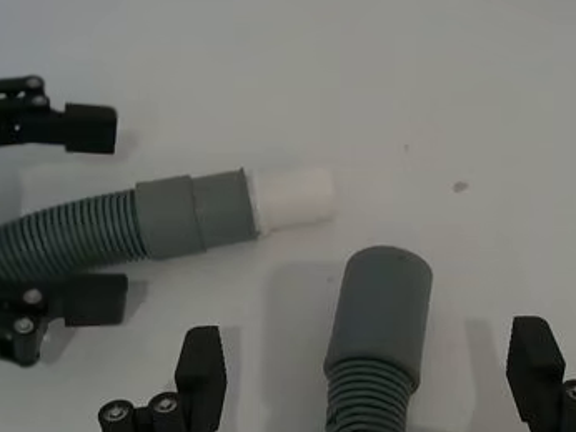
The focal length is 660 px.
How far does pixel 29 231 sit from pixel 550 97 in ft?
0.617

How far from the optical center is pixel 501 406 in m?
0.174

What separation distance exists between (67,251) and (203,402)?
7.5 centimetres

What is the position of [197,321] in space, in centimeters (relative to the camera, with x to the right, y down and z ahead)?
(-2.8, 3.3, 20.4)

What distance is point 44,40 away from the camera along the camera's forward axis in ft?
0.986

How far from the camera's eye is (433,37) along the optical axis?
27.3 centimetres

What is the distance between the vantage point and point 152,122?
261mm

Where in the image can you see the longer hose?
[367,419]

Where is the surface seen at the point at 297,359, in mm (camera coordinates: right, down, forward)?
(3, 43, 191)

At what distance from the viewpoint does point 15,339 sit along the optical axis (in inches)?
6.80

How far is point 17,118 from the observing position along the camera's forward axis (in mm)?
214

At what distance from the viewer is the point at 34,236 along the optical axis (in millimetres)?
200

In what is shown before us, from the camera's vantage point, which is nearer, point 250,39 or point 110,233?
point 110,233

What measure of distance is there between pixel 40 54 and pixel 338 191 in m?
0.152

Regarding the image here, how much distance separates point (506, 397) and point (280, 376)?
65 millimetres

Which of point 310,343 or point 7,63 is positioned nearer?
point 310,343

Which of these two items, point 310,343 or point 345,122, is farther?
point 345,122

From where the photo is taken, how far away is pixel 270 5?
29.9cm
